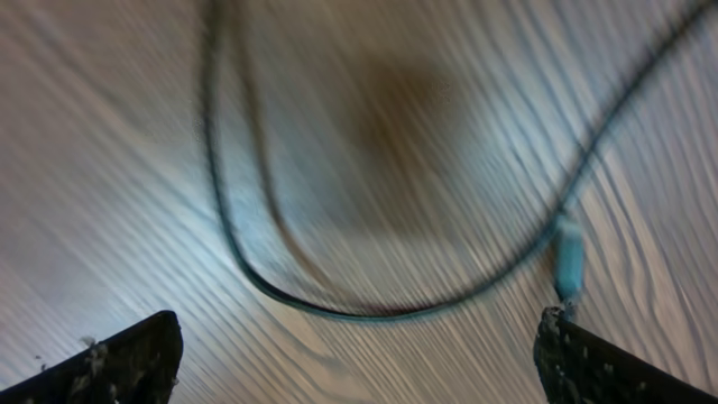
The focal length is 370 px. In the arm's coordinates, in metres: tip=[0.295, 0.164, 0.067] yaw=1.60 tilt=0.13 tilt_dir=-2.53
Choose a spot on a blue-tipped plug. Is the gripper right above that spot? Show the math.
Blue-tipped plug: at (567, 240)
Going straight down, the gripper lands at: (370, 221)
Offset right in the picture ≈ 0.088 m
Offset up in the picture ≈ -0.006 m
Picture right, in the arm's axes = (cos(yaw), sin(yaw)) = (cos(1.60), sin(1.60)) = (-0.029, 1.000)
Picture up, in the arm's axes = (-sin(yaw), cos(yaw)) = (-1.000, -0.029)
Move = offset right · picture right + offset up · picture up = 0.088 · (-0.029, 1.000) + (-0.006) · (-1.000, -0.029) = (0.003, 0.088) m
Goal = tip + move = (0.295, 0.164) + (0.003, 0.088) = (0.298, 0.252) m
Length of the move = √(0.003² + 0.088²) = 0.088 m
Lined up (within 0.02 m)? 0.088 ≥ 0.02, so no
